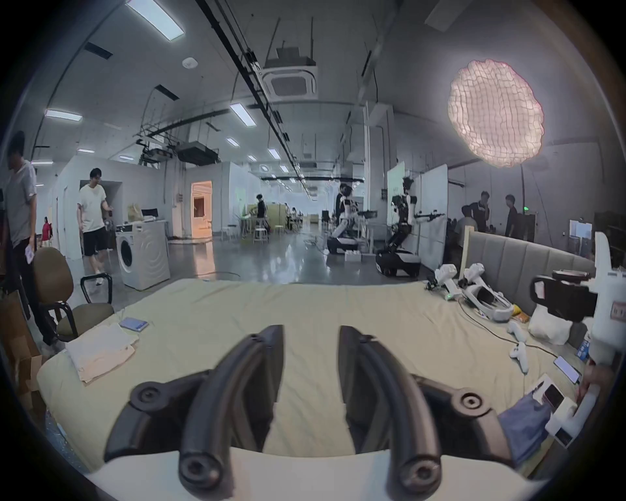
Which is closer to the camera if you compare the point at (312, 172) and the point at (336, 98)? Answer in JSON. Answer: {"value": "point at (336, 98)"}
How far is the point at (196, 211) from me, looking through this camera, in meters? Answer in JSON. Answer: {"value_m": 6.34}
Check which of the point at (321, 247) and the point at (442, 233) is farther from the camera. Answer in JSON. Answer: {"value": "point at (321, 247)"}
How far from the camera would you say the point at (252, 254) is, in meters? Answer in JSON. Answer: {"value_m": 4.00}
Please report the distance between the lens and the point at (388, 372). Answer in meters. Answer in JSON. Answer: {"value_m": 0.06}
